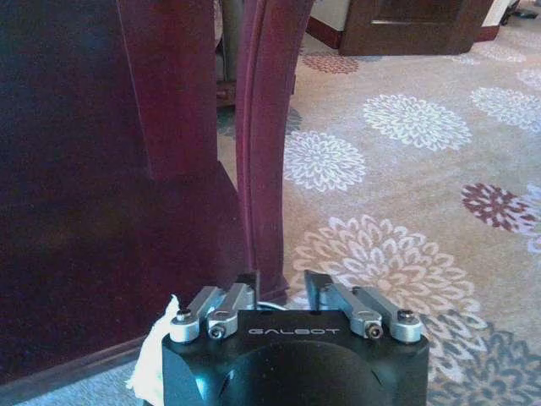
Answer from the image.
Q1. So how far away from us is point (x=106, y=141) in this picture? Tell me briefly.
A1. I'd estimate 74.5 centimetres.

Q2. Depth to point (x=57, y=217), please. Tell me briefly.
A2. I'd say 75.6 centimetres.

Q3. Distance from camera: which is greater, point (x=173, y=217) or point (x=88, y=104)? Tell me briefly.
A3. Point (x=173, y=217) sits farther back.

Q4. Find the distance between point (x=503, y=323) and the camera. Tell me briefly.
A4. Estimated at 71.7 centimetres.

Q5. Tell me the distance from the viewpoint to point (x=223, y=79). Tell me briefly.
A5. Looks like 113.3 centimetres.

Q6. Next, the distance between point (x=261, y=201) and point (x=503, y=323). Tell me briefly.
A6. The distance is about 61.6 centimetres.

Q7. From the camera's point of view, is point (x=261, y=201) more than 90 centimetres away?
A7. no

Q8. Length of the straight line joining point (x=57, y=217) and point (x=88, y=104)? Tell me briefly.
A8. 27.5 centimetres or so.

